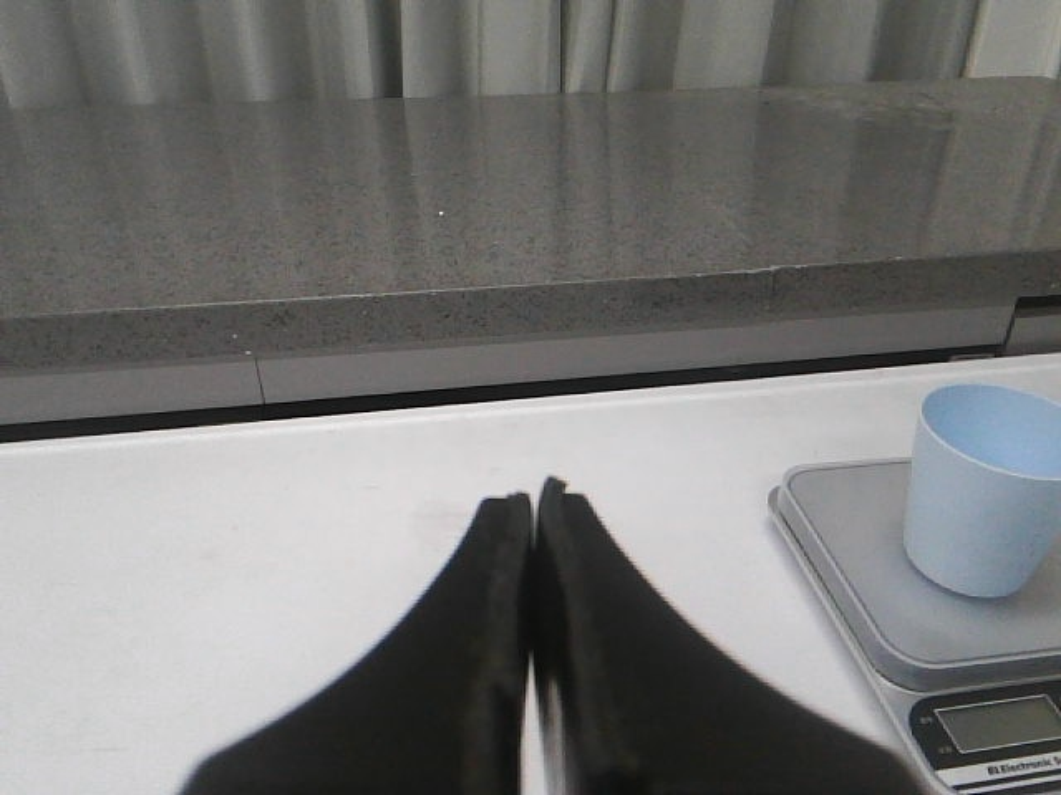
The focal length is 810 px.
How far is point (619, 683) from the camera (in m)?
0.07
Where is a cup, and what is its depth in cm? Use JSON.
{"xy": [982, 525], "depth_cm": 36.5}
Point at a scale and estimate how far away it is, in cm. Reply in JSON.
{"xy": [964, 669], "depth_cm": 35.9}
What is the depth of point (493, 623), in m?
0.08
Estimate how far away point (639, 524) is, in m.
0.49
